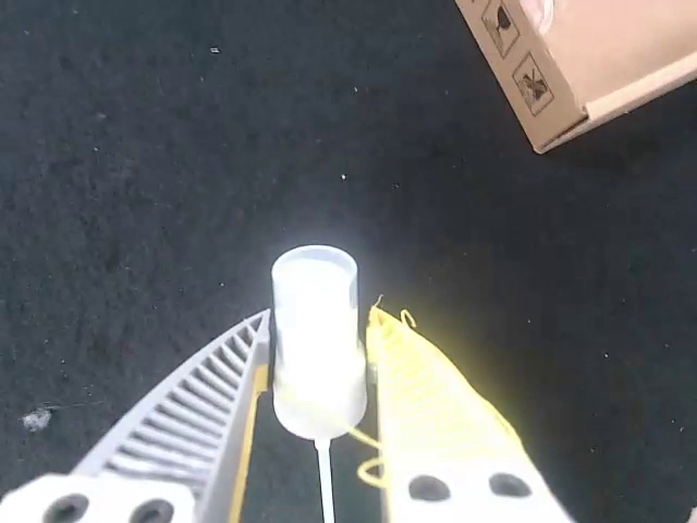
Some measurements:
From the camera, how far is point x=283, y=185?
249 mm

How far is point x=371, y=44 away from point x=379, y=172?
67 mm

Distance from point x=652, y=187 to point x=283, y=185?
180 mm

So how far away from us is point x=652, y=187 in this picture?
242 mm

